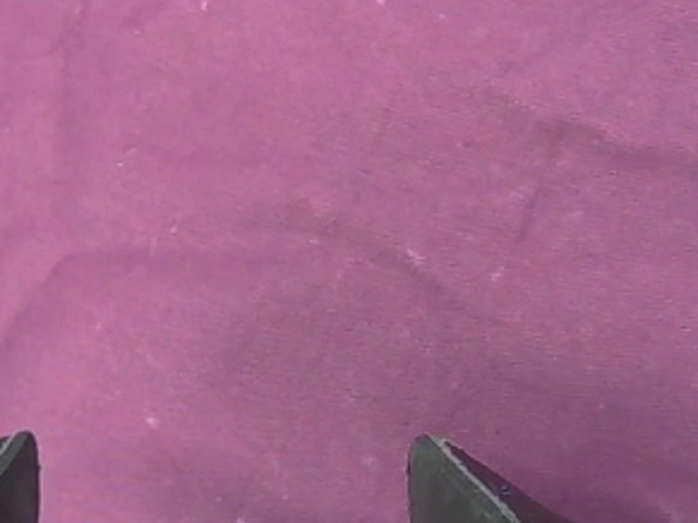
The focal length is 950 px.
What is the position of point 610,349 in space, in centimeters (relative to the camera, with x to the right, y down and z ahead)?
(4.9, 1.7, 18.5)

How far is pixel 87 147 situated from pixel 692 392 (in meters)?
0.145

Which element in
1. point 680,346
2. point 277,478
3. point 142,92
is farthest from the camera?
point 142,92

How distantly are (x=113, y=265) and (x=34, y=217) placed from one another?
0.027m

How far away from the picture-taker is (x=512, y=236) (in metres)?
0.193

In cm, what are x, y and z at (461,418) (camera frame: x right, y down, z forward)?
(2.2, 3.2, 19.2)

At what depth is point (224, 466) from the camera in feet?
0.678

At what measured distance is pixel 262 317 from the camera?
0.683ft

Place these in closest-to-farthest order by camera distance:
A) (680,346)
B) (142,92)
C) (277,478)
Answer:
(680,346) → (277,478) → (142,92)

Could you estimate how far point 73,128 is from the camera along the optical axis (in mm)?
231

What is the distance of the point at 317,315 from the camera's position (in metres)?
0.204

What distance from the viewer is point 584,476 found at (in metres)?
0.183

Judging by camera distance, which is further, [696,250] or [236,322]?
[236,322]

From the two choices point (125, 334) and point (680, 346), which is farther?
point (125, 334)

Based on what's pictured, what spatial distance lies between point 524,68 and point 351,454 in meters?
0.086

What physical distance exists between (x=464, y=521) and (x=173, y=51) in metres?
0.146

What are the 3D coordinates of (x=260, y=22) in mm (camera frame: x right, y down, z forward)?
(-20, -54, 217)

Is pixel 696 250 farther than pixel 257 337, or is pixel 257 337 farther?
pixel 257 337

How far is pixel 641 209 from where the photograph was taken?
18.7 cm

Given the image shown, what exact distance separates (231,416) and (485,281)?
6.3 cm

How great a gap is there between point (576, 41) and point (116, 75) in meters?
0.106

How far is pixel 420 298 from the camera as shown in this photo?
0.198 m

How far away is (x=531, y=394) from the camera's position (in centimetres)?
18.8
